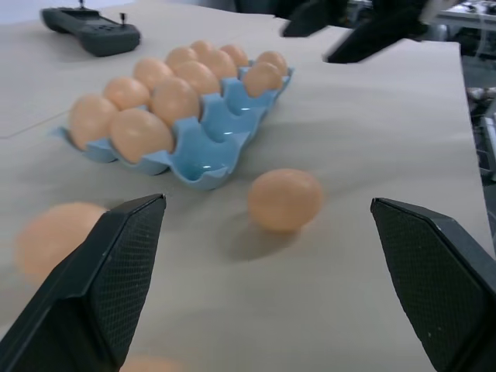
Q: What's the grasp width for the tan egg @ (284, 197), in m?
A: Around 0.047 m.
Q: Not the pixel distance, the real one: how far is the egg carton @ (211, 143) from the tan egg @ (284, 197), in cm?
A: Around 8.3 cm.
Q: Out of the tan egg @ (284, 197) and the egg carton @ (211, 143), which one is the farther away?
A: The egg carton.
